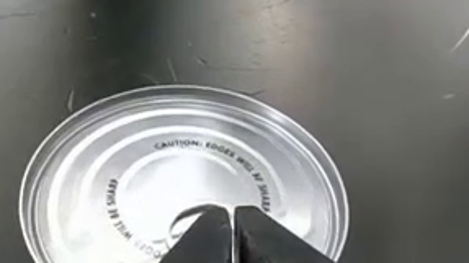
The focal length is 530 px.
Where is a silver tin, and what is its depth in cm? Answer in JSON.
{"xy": [167, 149], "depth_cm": 14.4}
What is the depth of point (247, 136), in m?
0.147
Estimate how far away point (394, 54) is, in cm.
25.1
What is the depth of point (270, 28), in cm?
26.3
